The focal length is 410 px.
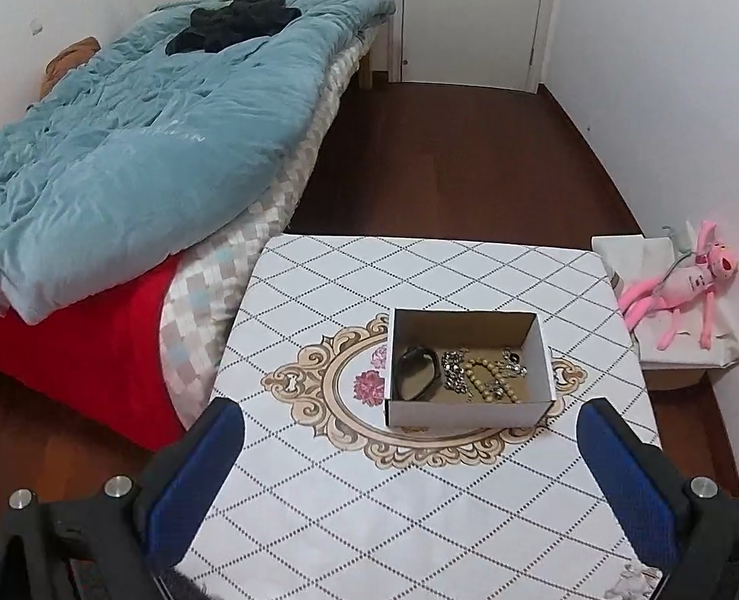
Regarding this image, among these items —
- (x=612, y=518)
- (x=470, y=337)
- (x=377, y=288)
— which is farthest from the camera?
(x=377, y=288)

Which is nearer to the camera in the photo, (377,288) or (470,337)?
(470,337)

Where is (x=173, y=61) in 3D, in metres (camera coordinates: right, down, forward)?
(-0.740, -0.849, 1.169)

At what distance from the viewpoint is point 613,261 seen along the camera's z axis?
3.058 ft

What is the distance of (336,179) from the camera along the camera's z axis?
1535 millimetres

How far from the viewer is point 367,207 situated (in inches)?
55.63

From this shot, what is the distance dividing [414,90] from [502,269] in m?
1.938

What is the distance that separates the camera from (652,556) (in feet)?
0.189

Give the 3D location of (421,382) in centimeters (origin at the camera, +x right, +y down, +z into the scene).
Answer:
(6.2, 10.1, 48.3)

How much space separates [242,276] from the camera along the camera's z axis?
621 millimetres

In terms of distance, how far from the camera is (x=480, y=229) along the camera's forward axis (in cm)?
133.3

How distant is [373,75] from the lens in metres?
2.197

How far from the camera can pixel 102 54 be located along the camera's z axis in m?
1.278

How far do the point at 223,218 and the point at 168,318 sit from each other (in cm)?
19.1

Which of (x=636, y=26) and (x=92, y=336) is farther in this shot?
(x=636, y=26)

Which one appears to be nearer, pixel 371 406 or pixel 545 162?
pixel 371 406

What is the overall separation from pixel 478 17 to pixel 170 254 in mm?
2189

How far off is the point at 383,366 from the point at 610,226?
1279 mm

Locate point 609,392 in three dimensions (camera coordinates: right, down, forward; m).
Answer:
(0.309, 0.125, 0.454)

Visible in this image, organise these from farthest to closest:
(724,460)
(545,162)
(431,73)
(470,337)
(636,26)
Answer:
1. (431,73)
2. (545,162)
3. (636,26)
4. (724,460)
5. (470,337)

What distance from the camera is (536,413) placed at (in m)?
0.405

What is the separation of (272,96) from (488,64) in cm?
189.4

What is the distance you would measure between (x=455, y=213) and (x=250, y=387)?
42.88 inches
